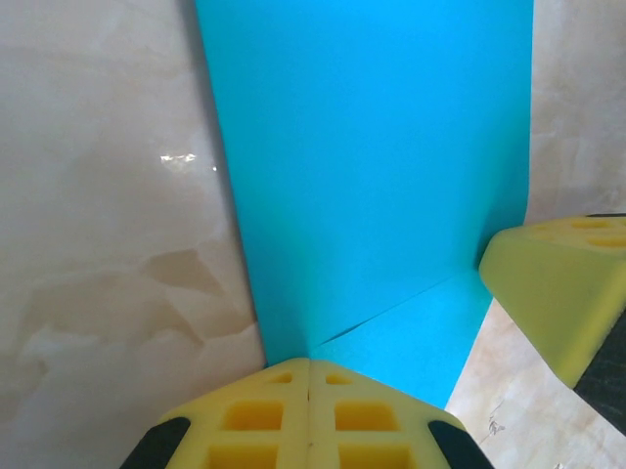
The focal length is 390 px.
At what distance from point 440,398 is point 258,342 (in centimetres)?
7.3

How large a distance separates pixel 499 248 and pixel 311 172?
62mm

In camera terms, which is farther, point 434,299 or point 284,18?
point 434,299

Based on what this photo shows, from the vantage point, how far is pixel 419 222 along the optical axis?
10.4 cm

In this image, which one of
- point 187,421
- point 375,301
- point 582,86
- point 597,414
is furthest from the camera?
point 597,414

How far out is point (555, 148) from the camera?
129mm

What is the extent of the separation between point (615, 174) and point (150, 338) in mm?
183

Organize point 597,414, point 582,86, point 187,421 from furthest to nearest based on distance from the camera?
point 597,414 → point 582,86 → point 187,421

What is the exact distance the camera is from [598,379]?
0.082m

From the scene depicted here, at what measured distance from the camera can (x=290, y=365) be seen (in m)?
0.085

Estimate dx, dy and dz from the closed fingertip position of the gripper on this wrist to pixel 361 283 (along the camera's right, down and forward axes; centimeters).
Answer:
(1.3, -2.3, 0.4)

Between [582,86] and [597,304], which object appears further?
[582,86]

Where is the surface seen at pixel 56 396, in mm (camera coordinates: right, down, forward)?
(-46, 29, 69)

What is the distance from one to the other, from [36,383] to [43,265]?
22mm

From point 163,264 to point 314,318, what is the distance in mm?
37

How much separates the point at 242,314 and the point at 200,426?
27mm

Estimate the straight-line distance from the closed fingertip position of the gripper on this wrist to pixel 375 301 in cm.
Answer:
2.6

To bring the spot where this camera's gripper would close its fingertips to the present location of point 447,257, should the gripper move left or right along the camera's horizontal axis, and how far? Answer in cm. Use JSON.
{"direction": "right", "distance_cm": 4.0}

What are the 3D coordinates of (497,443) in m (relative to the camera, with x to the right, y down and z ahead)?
(0.078, 0.084, 0.155)

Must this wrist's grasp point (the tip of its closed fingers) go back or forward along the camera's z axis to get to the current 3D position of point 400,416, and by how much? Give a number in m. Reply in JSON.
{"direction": "back", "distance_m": 0.029}

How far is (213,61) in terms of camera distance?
0.068 metres

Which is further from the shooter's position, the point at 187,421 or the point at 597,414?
the point at 597,414

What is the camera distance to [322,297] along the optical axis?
92 mm

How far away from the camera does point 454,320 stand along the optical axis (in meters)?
0.121

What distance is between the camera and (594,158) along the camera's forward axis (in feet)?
0.474

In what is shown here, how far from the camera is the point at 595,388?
83 millimetres

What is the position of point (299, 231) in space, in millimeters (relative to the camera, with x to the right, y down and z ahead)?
(-2, -1, 85)
